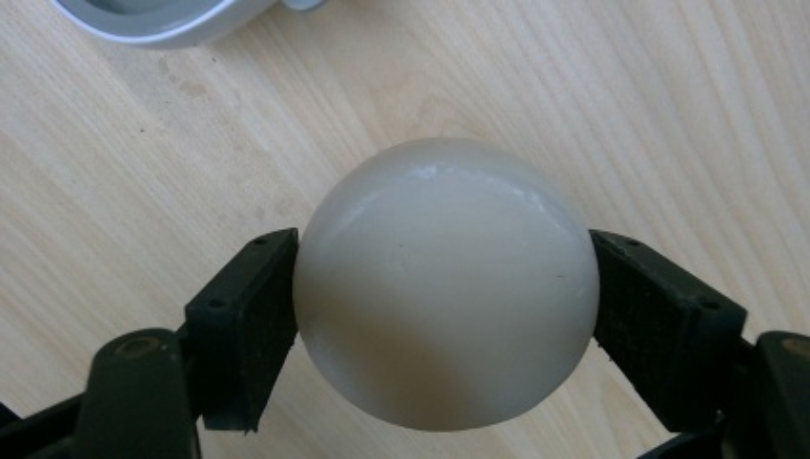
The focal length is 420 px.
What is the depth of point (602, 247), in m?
0.091
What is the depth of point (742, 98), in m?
0.177
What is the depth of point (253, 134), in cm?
17.4
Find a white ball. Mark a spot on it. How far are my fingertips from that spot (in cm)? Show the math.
Where the fingertips would meet: pixel (437, 253), depth ~ 11.2 cm
White ball: pixel (446, 293), depth ~ 7.9 cm
Ahead = object depth - fingertip depth = 7.9 - 11.2 = -3.3 cm
Right of the fingertips ~ -0.1 cm
Down from the fingertips ~ 0.6 cm
Total distance = sqrt(ahead**2 + right**2 + down**2) = sqrt((-3.3)**2 + (-0.1)**2 + 0.6**2) = 3.4 cm
